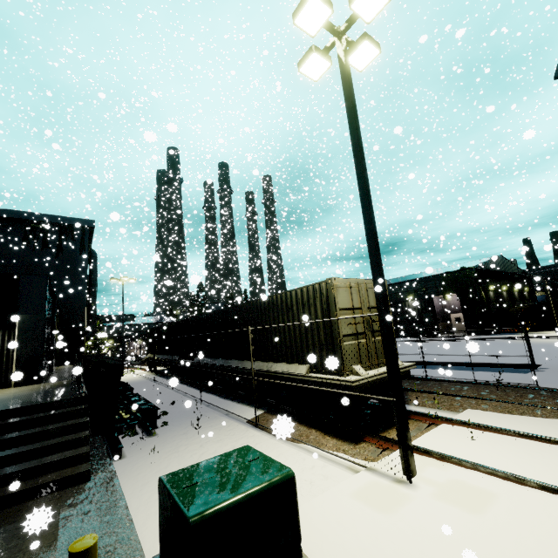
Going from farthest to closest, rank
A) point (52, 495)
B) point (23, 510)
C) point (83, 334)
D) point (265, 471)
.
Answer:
point (83, 334) > point (52, 495) > point (23, 510) > point (265, 471)

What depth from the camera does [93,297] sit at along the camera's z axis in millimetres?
37625

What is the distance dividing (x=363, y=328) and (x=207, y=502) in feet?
19.9

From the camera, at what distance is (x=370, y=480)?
504 cm

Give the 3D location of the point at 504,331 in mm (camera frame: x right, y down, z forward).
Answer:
(28299, 6623, 35031)

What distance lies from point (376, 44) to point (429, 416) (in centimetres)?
992

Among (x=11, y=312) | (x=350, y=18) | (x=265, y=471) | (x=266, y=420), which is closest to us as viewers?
(x=265, y=471)

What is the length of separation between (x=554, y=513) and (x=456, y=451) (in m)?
2.04

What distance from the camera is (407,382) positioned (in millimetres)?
12344

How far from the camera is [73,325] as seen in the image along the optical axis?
83.0 ft

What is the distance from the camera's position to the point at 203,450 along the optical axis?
7.50 m

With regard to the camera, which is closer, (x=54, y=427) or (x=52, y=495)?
(x=52, y=495)

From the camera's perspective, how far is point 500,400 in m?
8.40

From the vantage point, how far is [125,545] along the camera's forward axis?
13.5 feet

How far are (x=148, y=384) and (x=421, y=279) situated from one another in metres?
34.5

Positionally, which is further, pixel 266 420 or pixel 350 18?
pixel 266 420

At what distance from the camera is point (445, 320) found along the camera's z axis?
3703cm

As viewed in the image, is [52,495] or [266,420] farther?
[266,420]

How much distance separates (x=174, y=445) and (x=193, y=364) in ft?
28.9

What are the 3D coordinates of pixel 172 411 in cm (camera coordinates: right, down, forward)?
(-458, 567, 1197)

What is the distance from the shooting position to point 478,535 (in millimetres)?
3562

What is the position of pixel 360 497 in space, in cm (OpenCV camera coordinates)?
(134, 360, 459)

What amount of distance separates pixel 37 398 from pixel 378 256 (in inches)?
422
